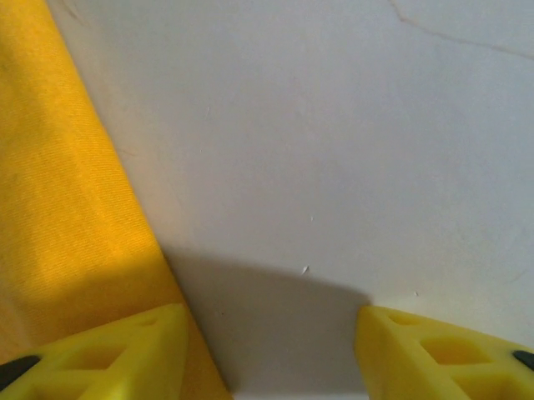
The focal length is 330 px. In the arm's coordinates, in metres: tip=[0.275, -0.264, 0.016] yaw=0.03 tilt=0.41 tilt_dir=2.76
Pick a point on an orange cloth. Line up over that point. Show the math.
Orange cloth: pixel (84, 266)
Going straight down, the gripper lands at: (277, 313)
Gap right in the image ≈ -0.049 m
Gap up in the image ≈ 0.017 m
Image right, in the arm's axes = (cos(yaw), sin(yaw)) = (cos(0.03), sin(0.03)) = (1.000, 0.030)
Image up, in the arm's axes = (-sin(yaw), cos(yaw)) = (-0.030, 1.000)
Move = gap right · image right + gap up · image up = -0.049 · (1.000, 0.030) + 0.017 · (-0.030, 1.000) = (-0.050, 0.016) m
Goal = tip + move = (0.275, -0.264) + (-0.050, 0.016) = (0.225, -0.248) m
Length of the move = √((-0.050)² + 0.016²) = 0.052 m
Lined up before moving (within 0.02 m)? 0.052 ≥ 0.02, so no
